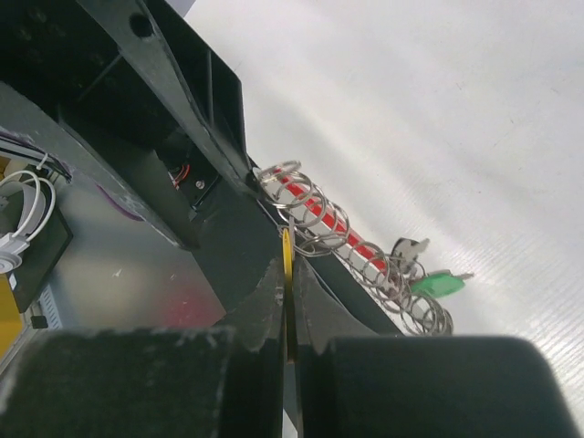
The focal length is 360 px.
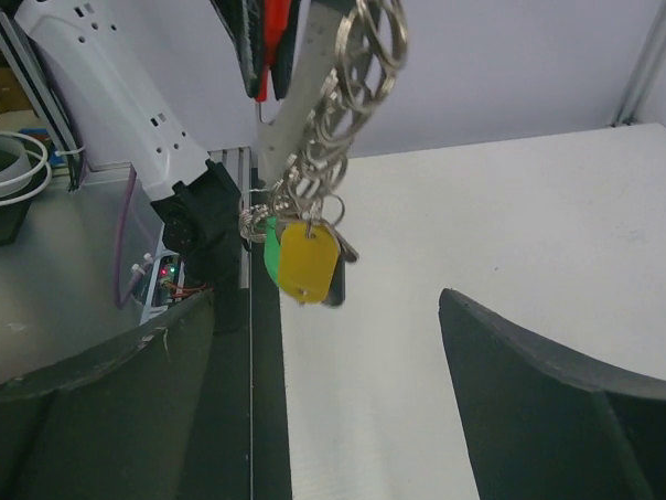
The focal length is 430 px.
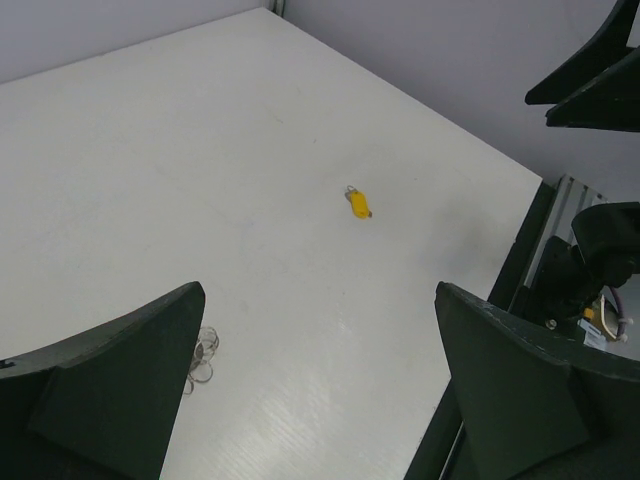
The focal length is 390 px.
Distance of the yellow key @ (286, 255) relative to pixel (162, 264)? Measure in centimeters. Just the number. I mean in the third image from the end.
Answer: 48
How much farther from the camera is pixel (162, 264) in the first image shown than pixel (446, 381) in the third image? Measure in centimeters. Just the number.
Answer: 13
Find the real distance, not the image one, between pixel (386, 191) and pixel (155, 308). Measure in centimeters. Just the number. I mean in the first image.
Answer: 39
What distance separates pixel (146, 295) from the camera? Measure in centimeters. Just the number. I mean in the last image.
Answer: 41
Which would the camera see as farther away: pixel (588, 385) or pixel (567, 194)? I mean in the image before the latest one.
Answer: pixel (567, 194)
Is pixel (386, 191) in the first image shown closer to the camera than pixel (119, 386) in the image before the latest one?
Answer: Nope.
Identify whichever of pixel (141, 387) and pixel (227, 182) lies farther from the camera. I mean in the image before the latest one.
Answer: pixel (227, 182)
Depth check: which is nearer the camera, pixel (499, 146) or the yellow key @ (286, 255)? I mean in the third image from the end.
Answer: yellow key @ (286, 255)
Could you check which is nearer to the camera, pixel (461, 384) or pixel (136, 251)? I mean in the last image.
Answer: pixel (461, 384)
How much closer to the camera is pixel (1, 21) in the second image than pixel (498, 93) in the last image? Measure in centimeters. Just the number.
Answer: 17
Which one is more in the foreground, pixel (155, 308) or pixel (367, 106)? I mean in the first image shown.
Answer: pixel (367, 106)
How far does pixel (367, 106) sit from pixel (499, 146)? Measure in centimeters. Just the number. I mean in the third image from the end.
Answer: 16
